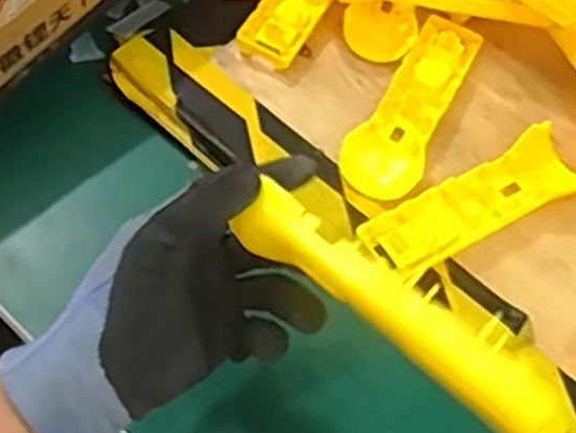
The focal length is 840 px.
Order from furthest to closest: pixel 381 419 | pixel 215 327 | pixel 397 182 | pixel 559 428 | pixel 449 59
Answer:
pixel 449 59, pixel 397 182, pixel 381 419, pixel 215 327, pixel 559 428

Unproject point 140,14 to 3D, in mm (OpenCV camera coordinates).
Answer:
(-110, -150, 615)

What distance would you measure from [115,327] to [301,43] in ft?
0.992

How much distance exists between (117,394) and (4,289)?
6.55 inches

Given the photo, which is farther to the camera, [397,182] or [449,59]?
[449,59]

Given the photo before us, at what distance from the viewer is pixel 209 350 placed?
0.406 meters

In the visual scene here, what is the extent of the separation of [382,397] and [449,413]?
0.039 metres

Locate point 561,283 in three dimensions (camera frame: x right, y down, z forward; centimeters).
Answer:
(16.9, 4.1, 52.9)

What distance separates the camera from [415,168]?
0.544 meters

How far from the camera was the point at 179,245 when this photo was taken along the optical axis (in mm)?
362

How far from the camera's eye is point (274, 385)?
484 mm

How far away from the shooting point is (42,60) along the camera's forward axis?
54.1cm

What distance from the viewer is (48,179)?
0.538 m

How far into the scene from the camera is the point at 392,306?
1.058 feet

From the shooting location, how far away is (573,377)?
0.493 meters

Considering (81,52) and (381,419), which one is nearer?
(381,419)

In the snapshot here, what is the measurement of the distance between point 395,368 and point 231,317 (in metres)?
0.123

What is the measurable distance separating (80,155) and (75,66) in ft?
0.243

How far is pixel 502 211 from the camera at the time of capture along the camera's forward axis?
0.533m

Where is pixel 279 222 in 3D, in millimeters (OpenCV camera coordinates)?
(-4, 3, 360)

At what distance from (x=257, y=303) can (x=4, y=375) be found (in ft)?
0.420

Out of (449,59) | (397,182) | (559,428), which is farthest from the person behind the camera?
(449,59)

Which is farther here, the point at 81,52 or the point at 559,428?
the point at 81,52
